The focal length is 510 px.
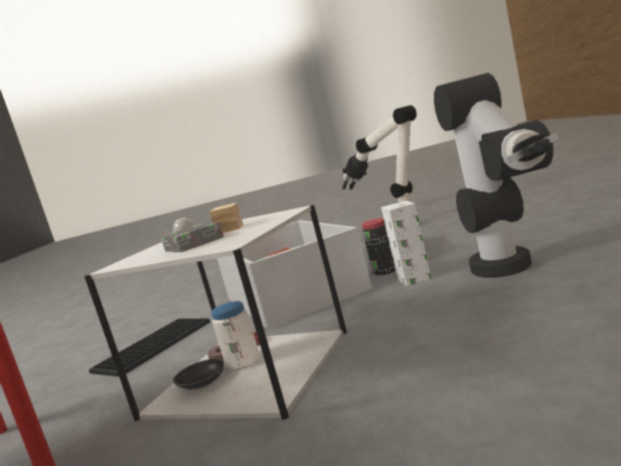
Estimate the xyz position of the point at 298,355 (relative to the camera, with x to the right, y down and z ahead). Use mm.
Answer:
(-24, 248, 1034)

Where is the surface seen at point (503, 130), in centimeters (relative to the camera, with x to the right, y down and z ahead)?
(41.8, -22.2, 111.4)

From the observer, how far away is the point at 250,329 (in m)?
1.052

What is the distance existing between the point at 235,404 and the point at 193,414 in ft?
0.251

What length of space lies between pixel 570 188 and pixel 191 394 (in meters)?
1.586

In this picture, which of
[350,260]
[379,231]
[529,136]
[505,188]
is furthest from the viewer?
[379,231]

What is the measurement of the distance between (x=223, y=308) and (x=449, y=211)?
128.5 cm

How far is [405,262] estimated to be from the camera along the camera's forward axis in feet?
4.251

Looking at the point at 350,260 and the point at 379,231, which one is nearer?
the point at 350,260

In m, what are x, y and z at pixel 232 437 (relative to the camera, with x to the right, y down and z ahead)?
(-0.124, 0.323, 0.812)

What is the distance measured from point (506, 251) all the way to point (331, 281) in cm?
44.4

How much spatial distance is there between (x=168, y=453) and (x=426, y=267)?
30.07 inches

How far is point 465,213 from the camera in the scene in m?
1.234

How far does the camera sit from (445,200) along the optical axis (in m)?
2.318

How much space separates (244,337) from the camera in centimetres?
103.2

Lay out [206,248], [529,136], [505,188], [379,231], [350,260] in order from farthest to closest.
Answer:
[379,231]
[350,260]
[505,188]
[529,136]
[206,248]

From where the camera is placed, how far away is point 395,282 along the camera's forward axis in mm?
1355

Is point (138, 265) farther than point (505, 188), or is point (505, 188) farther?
point (505, 188)

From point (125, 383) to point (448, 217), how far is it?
4.508 feet

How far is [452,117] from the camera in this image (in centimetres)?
115.6

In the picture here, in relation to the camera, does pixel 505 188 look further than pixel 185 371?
Yes

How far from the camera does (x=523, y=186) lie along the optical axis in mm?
2169

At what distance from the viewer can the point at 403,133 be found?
71.53 inches
